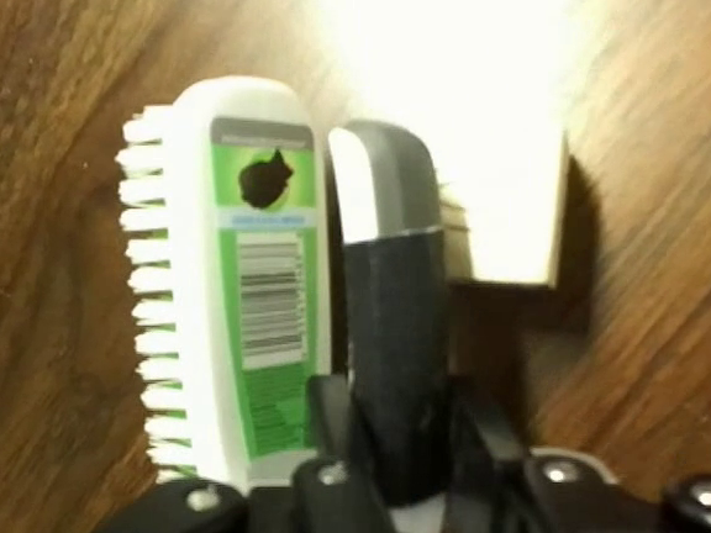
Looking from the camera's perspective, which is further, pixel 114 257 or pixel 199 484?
pixel 114 257

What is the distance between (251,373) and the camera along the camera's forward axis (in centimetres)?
17.3

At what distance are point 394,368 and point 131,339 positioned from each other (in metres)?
0.099

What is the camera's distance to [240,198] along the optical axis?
17.4cm

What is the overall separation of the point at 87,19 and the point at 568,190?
0.438 feet

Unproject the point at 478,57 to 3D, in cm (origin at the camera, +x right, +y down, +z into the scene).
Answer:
(2.6, -4.6, 21.0)

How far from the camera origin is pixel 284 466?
173mm

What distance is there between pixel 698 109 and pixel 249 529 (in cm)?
13.2

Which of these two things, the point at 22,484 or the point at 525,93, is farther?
the point at 22,484

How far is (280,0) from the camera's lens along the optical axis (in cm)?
22.5

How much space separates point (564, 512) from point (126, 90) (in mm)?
165

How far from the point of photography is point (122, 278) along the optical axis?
0.760 ft

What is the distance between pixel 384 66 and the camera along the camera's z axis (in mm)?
216

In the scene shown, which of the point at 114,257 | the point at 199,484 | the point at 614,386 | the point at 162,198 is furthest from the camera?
the point at 114,257

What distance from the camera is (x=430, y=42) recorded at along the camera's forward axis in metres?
0.214

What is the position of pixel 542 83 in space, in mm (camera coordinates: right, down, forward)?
(39, -39, 206)

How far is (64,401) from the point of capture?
23.4 cm

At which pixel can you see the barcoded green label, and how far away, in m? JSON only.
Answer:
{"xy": [267, 286], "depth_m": 0.176}
